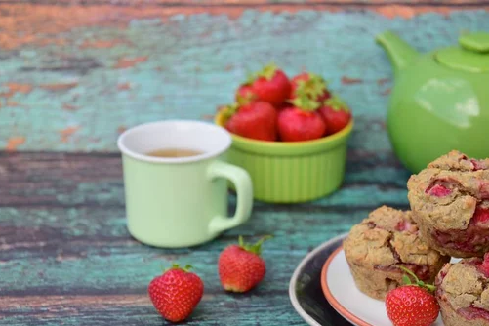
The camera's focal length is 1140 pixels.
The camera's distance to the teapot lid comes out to 85.3 cm.
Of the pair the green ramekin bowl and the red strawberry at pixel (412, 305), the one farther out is the green ramekin bowl.
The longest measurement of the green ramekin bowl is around 9.1 cm.
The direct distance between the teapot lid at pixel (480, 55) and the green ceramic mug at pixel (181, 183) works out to 24.7 cm.
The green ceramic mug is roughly 9.2 cm across.
